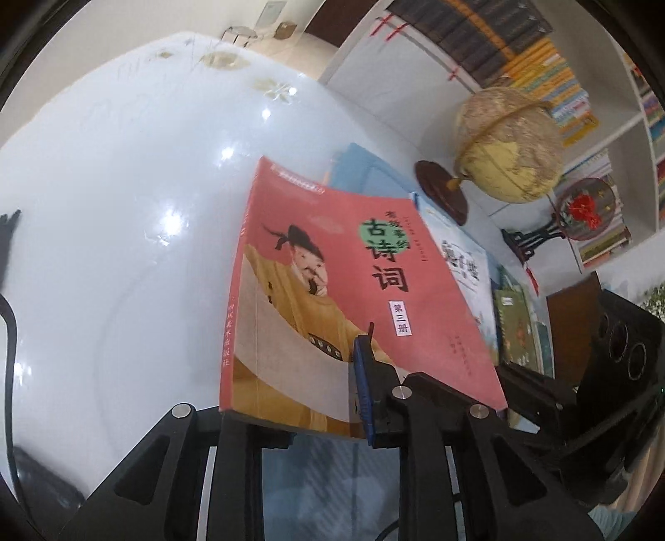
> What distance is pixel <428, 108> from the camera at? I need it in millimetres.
352
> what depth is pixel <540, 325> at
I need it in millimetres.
384
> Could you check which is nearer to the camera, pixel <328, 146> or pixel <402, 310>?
pixel <402, 310>
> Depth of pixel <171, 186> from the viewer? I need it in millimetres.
149
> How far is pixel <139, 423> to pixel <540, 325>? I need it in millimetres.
608
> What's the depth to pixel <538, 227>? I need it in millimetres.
495
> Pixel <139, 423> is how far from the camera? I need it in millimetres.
89
